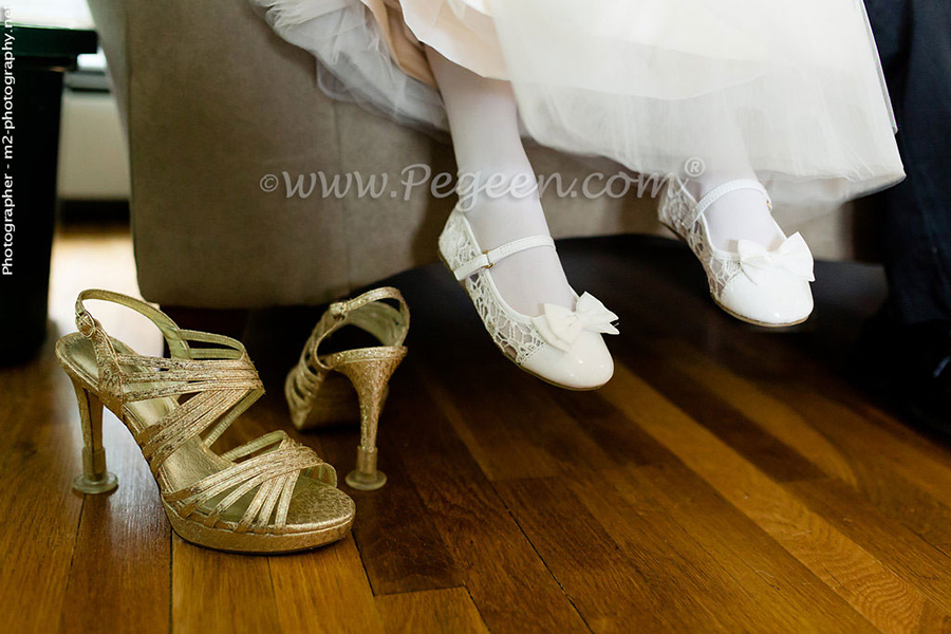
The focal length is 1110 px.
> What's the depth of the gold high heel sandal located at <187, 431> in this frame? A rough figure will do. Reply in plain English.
About 28 in from the camera.
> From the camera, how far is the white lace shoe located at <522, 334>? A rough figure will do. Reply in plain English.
I'd say 31 in.
